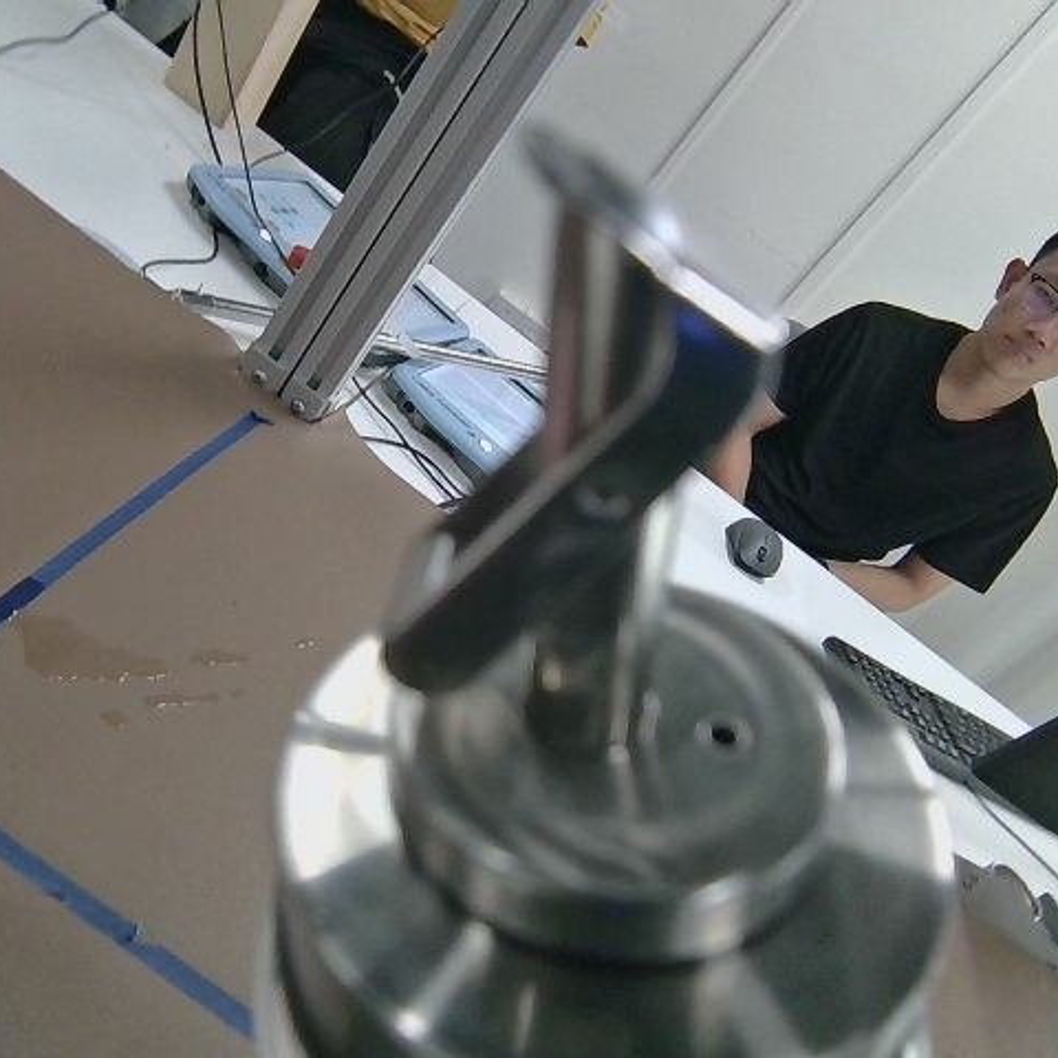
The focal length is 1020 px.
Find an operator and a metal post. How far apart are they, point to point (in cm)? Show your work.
Operator: at (944, 444), depth ≈ 163.2 cm
Metal post: at (404, 223), depth ≈ 61.5 cm
Gap in the image plane ≈ 82.1 cm
Depth gap = 163.2 - 61.5 = 101.7 cm
Total distance = √(gap in the image plane² + depth gap²) = √(82.1² + 101.7²) = 130.7 cm
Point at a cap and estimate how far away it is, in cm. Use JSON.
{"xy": [624, 772], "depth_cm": 12.5}
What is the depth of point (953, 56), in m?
2.129
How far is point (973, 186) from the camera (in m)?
2.211
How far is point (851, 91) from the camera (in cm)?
221.0
